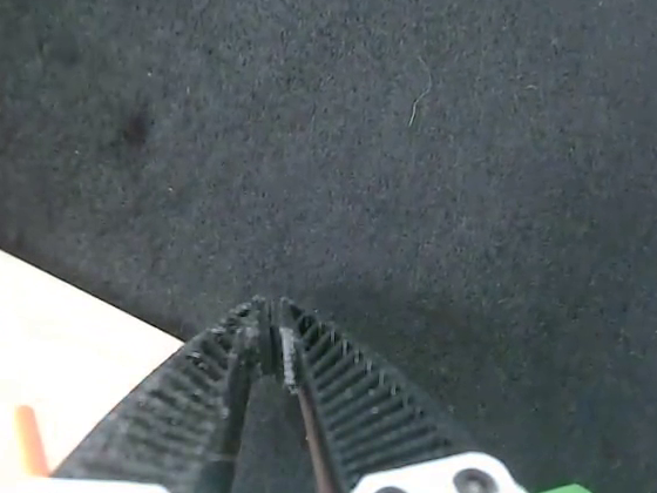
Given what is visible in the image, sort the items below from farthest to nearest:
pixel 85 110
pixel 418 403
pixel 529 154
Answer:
pixel 529 154 → pixel 85 110 → pixel 418 403

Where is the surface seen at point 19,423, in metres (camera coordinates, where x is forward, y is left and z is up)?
(0.133, 0.078, -0.045)

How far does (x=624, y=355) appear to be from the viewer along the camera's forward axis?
167mm

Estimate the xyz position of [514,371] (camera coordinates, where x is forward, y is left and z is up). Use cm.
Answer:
(16.1, -5.5, -3.7)

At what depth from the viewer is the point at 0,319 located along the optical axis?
0.14 meters

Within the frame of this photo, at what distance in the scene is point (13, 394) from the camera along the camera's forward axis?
0.440 feet

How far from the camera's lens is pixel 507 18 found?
0.17 metres

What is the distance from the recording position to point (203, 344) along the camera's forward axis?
108mm

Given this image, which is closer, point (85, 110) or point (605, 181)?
point (85, 110)

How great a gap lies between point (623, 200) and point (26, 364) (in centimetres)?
18.0

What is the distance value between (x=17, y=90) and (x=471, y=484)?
0.15 meters

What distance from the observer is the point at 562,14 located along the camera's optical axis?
174 millimetres

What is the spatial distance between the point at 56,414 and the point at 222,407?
0.07 m

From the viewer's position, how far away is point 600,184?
171 mm

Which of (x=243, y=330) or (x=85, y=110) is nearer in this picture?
(x=243, y=330)

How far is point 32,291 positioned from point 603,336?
16.4cm

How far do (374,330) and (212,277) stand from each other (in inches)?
1.92

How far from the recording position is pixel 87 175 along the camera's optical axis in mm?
145

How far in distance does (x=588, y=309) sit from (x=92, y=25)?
0.552ft

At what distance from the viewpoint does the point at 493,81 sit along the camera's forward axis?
0.550ft

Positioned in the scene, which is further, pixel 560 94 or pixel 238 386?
pixel 560 94

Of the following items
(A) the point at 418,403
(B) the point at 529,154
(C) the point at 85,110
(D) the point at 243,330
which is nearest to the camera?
(A) the point at 418,403

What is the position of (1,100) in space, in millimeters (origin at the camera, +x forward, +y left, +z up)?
(143, 89, 40)
